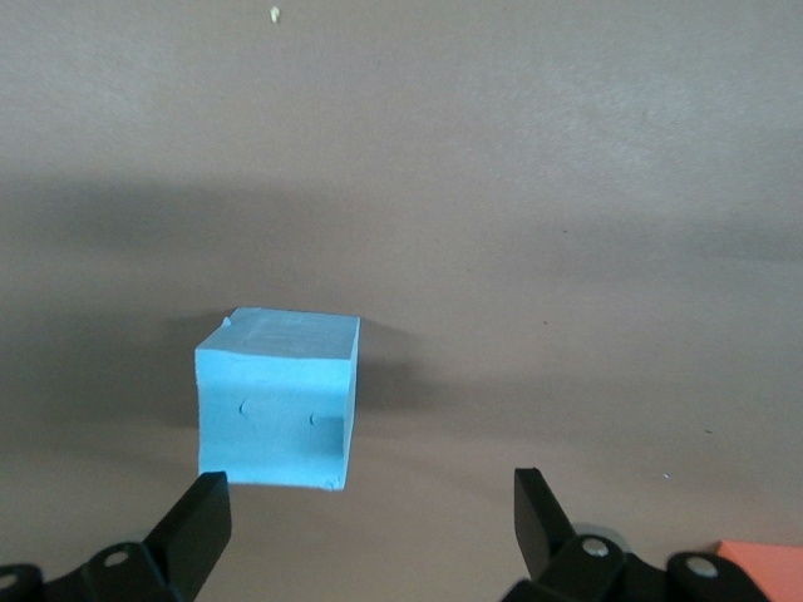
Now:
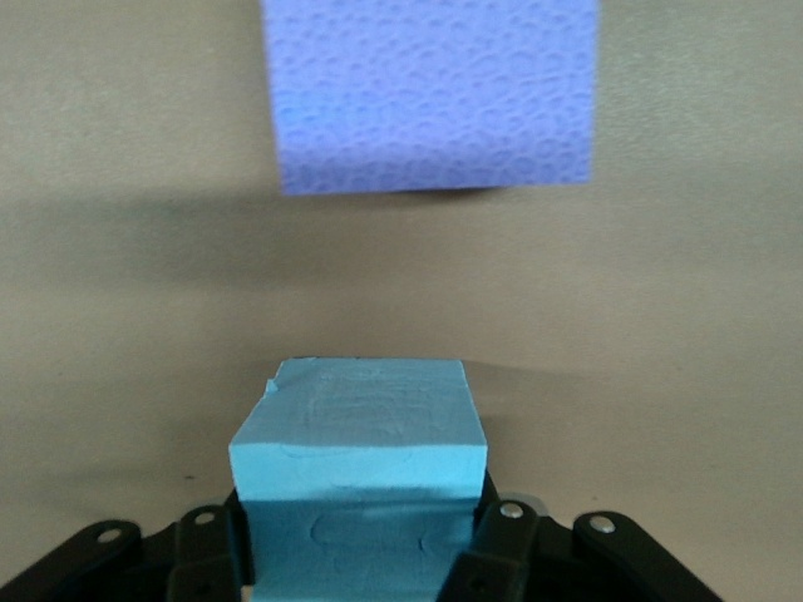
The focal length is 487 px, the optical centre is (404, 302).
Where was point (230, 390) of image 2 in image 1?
[771, 372]
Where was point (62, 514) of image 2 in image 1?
[620, 448]
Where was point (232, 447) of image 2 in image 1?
moved
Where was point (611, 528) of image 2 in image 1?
on the gripper
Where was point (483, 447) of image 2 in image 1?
moved
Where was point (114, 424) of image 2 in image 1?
[686, 388]
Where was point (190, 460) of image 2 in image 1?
[724, 416]
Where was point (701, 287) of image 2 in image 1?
out of view
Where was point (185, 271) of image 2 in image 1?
[778, 294]
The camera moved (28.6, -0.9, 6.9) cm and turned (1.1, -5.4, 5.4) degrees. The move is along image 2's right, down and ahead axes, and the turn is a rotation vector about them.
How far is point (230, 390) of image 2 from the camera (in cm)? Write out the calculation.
In image 1: (771, 372)
Lens distortion: small
Without the rotation = (771, 372) rotated by (-1.1, 5.4, -5.4) degrees = (856, 348)
Parallax in x = 856 - 230 = 626 px
Pixels from centre = 856 - 404 = 452 px
Depth = (focal length * move right - pixels from centre * move ahead) / parallax = (487 * 28.6 - 452 * 6.9) / 626 = (13928.2 - 3118.8) / 626 = 10809.4 / 626 = 17.3 cm
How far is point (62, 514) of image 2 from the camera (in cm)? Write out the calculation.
In image 1: (620, 448)
Lens distortion: small
Without the rotation = (620, 448) rotated by (-1.1, 5.4, -5.4) degrees = (693, 441)
Parallax in x = 693 - 62 = 631 px
Pixels from centre = 693 - 404 = 289 px
Depth = (focal length * move right - pixels from centre * move ahead) / parallax = (487 * 28.6 - 289 * 6.9) / 631 = (13928.2 - 1994.1) / 631 = 11934.1 / 631 = 18.9 cm
